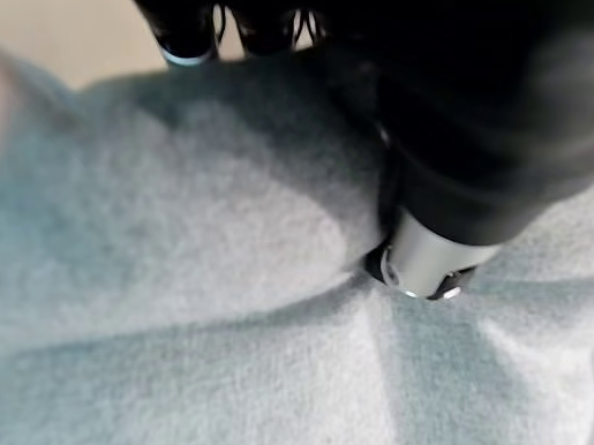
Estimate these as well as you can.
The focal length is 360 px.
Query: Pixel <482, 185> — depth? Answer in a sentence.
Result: The distance from the camera to pixel <482, 185> comes out to 61 mm.
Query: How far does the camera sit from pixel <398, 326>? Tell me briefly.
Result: Judging by eye, pixel <398, 326> is 107 mm from the camera.
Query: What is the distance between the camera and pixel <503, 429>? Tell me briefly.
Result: In camera coordinates, pixel <503, 429> has a depth of 99 mm.
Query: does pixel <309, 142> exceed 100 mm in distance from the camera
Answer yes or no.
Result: no
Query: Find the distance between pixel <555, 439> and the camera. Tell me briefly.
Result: The depth of pixel <555, 439> is 99 mm.
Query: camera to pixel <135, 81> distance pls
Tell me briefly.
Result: The scene depth at pixel <135, 81> is 78 mm.
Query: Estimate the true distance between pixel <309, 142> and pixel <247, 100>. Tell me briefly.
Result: The distance of pixel <309, 142> from pixel <247, 100> is about 16 mm.
